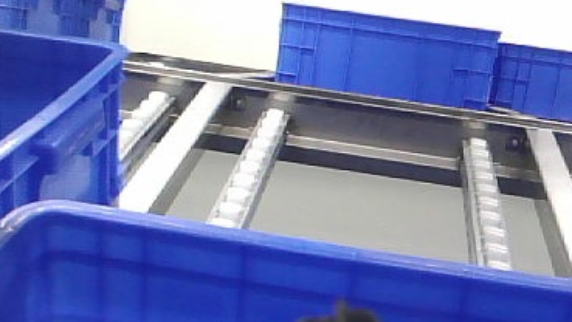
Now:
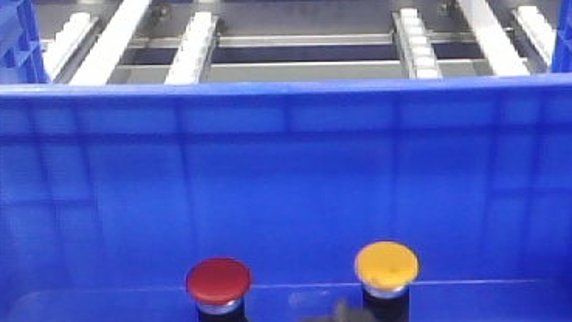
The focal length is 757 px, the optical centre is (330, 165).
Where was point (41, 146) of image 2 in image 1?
[103, 267]
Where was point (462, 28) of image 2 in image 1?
[530, 167]
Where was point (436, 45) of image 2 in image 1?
[501, 179]
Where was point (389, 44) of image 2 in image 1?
[454, 170]
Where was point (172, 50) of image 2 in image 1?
[241, 141]
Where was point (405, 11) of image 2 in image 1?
[475, 141]
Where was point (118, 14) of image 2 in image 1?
[196, 100]
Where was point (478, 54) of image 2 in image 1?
[543, 196]
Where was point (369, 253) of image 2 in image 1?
out of view
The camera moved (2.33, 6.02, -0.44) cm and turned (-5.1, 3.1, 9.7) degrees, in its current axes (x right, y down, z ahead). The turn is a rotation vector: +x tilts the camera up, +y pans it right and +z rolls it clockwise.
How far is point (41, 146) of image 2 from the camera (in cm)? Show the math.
In image 1: (103, 267)
Lens distortion: small
Without the rotation = (103, 267) rotated by (5.1, -3.1, -9.7) degrees = (75, 241)
Shift in y = 241 − 146 = 95 px
Pixels from centre = 241 − 165 = 76 px
Depth = (focal length × move down − pixels from centre × move ahead) / shift = (757 × 6.02 − 76 × (-0.44)) / 95 = (4557.14 − (-33.44)) / 95 = 4590.58 / 95 = 48.3 cm
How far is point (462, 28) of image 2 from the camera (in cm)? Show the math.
In image 1: (530, 167)
Lens distortion: small
Without the rotation = (530, 167) rotated by (5.1, -3.1, -9.7) degrees = (480, 70)
Shift in y = 70 − 28 = 42 px
Pixels from centre = 70 − 165 = -95 px
Depth = (focal length × move down − pixels from centre × move ahead) / shift = (757 × 6.02 − (-95) × (-0.44)) / 42 = (4557.14 − 41.8) / 42 = 4515.34 / 42 = 107.5 cm
